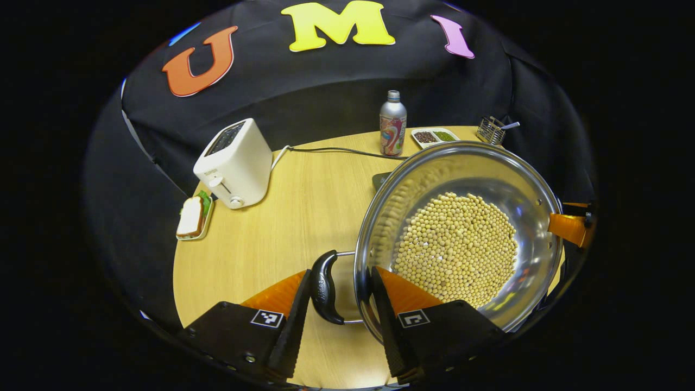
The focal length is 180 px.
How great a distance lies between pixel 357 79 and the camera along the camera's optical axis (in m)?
0.423

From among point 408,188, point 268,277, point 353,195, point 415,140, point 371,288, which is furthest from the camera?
point 415,140

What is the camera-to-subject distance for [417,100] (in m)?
0.507

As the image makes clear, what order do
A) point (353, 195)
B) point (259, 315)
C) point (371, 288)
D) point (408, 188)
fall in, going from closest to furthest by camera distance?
1. point (259, 315)
2. point (371, 288)
3. point (408, 188)
4. point (353, 195)

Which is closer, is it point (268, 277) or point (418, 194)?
point (418, 194)

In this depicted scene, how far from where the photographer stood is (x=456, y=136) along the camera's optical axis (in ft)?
1.323

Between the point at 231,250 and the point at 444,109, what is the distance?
2.893 ft

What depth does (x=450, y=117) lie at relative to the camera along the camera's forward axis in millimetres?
566

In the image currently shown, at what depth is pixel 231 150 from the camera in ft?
0.892

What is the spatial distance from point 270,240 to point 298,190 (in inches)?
5.70

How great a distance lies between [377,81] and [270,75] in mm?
337

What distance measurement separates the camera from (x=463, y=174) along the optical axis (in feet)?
0.634

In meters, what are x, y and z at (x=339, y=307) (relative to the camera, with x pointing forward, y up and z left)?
(0.222, -0.194, 0.011)

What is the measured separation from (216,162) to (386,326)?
0.363 meters

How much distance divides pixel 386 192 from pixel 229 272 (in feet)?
1.148

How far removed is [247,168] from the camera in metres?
0.316

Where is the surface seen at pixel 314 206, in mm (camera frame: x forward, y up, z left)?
(358, -18, 67)

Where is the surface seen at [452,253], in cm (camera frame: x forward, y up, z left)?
(17.4, -7.7, -13.0)

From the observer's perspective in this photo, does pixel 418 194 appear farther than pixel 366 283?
Yes

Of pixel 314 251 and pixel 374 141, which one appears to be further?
pixel 374 141

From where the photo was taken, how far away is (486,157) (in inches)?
6.38

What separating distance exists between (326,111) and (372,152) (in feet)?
0.790

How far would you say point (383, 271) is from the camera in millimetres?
131
